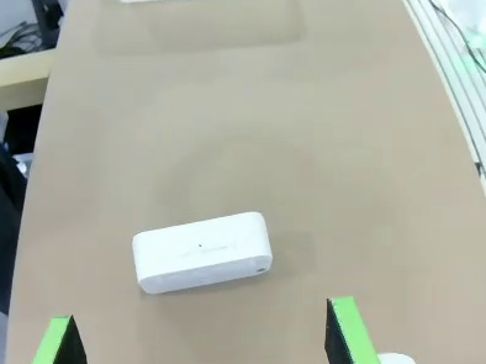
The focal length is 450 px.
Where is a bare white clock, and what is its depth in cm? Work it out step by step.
Pixel: (204, 251)
Endpoints: (134, 266), (267, 241)
Size in the image = √((267 - 134)² + (266 - 241)²) = 135 px
Actual size ≈ 13.1 cm
Depth = focal length × actual size / size in the image = 450 × 13.1 / 135 = 43.7 cm
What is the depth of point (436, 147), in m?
0.539
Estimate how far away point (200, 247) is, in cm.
42.8
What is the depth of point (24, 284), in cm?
49.7
